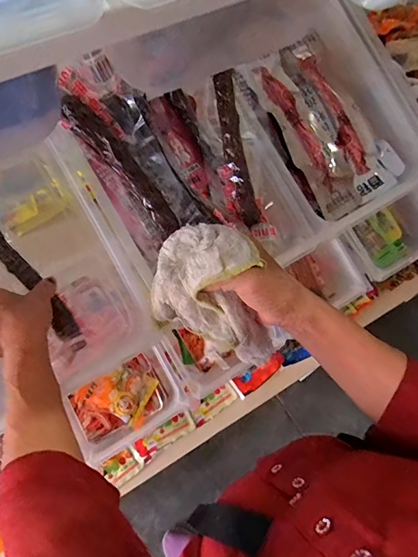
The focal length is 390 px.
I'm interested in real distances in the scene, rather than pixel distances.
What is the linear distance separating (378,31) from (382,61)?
57 millimetres

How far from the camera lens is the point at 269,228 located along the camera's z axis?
45.6cm

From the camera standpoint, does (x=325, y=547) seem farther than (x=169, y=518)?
No

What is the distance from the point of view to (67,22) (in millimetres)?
148

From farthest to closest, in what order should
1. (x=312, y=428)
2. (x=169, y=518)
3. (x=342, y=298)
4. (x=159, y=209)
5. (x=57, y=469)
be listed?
(x=312, y=428) > (x=169, y=518) > (x=342, y=298) > (x=159, y=209) > (x=57, y=469)

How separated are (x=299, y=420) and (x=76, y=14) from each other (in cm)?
127.8

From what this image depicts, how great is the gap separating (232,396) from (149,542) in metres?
0.481

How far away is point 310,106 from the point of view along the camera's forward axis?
527 millimetres

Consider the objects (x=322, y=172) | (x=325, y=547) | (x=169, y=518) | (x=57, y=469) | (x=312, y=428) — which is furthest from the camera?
(x=312, y=428)

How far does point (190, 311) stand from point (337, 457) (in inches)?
7.80

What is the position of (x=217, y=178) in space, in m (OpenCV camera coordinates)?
(0.010, -0.116, 0.448)

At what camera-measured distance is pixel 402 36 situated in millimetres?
558

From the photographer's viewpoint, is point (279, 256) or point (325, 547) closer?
point (325, 547)

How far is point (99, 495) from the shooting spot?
11.56 inches

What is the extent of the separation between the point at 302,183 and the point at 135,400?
1.497 ft

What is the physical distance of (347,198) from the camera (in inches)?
19.93

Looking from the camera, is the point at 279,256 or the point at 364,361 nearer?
the point at 364,361

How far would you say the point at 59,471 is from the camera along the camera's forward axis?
0.284 meters

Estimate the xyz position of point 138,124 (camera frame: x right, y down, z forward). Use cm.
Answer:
(-7.7, -16.8, 42.3)

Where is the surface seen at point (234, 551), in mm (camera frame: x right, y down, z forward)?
(22, 241, 342)

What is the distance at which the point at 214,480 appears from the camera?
3.650ft

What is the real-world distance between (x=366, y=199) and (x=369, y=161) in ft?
0.190

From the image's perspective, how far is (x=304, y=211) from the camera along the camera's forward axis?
1.495 feet
